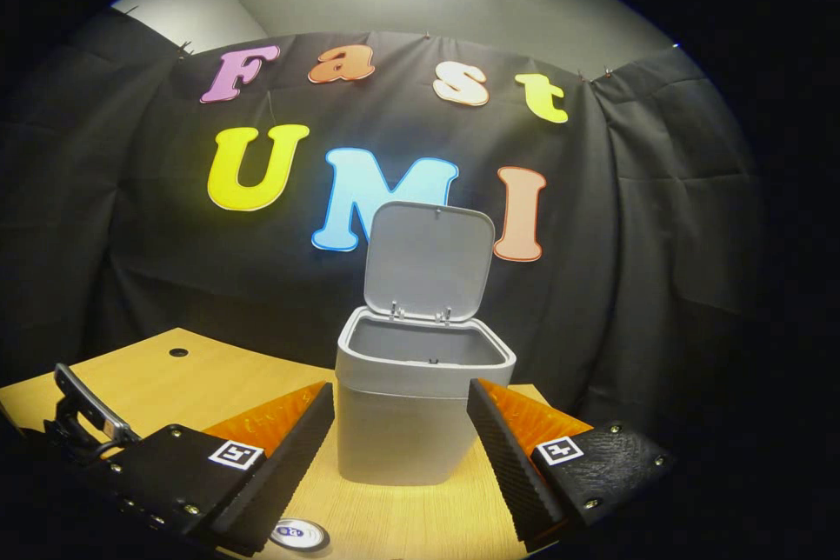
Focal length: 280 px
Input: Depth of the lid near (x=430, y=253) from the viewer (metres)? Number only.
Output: 0.417
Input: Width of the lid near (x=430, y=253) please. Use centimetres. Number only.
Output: 19.2
